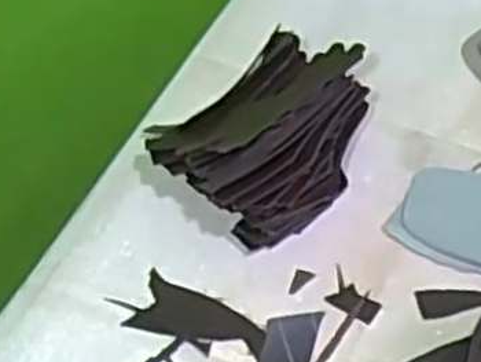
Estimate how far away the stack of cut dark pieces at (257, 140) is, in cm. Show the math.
Endpoints: (187, 183), (364, 47)
True size ≈ 18.5 cm
Apparent size = √((364 - 187)² + (183 - 47)²) = 223 px
Focal length ≈ 940 px
Depth = focal length × true size / apparent size = 940 × 18.5 / 223 = 78.0 cm
